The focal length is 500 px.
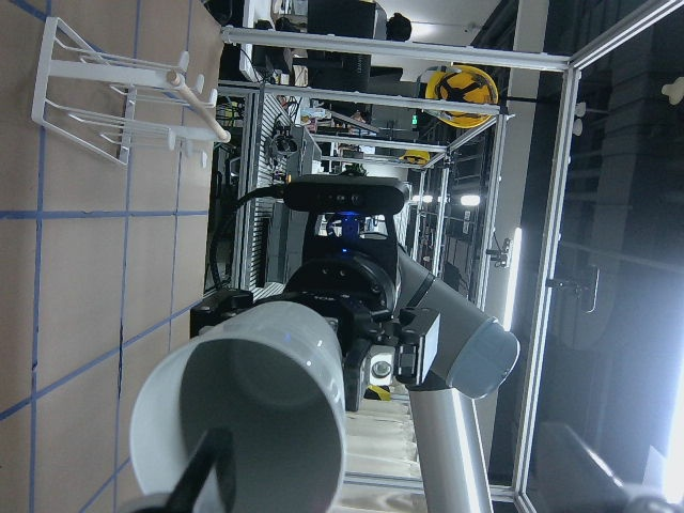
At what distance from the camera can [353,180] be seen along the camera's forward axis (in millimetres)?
314

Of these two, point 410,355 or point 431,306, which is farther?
point 431,306

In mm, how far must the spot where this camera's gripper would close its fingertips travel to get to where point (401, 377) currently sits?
95

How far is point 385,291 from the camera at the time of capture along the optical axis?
11.65 inches

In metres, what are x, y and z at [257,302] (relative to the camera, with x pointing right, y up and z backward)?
(-0.049, -0.025, -0.276)

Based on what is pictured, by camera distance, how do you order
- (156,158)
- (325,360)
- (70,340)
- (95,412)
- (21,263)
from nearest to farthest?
(325,360), (21,263), (70,340), (95,412), (156,158)

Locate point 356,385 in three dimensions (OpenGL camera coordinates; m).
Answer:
(0.005, -0.061, -0.237)

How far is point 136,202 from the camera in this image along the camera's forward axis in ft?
2.906

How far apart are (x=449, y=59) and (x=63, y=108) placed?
942 mm

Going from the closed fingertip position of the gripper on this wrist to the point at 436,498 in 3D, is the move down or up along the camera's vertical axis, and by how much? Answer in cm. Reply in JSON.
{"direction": "down", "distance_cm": 20.0}

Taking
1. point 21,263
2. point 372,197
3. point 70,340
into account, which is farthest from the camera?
point 70,340

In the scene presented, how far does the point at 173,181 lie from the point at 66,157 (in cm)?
38.9

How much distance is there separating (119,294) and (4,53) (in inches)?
17.10

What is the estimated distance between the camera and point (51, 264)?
0.659m

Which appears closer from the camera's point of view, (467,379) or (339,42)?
(467,379)

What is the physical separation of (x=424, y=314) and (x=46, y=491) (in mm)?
673

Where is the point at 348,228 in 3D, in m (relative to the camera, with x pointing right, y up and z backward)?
(0.003, 0.019, -0.318)

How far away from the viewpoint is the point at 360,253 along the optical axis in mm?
317

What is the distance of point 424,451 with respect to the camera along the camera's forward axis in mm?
538

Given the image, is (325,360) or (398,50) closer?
(325,360)

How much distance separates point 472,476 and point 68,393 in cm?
58.0

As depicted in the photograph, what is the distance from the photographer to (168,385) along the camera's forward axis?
0.609 feet

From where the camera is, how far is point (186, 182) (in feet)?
3.700

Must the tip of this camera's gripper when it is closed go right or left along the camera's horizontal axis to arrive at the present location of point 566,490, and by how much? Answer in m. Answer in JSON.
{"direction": "right", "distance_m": 0.044}

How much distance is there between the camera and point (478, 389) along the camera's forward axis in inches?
16.85

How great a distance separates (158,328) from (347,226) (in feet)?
2.792

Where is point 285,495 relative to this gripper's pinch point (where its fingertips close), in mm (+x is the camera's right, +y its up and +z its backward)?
(-35, -34, -30)
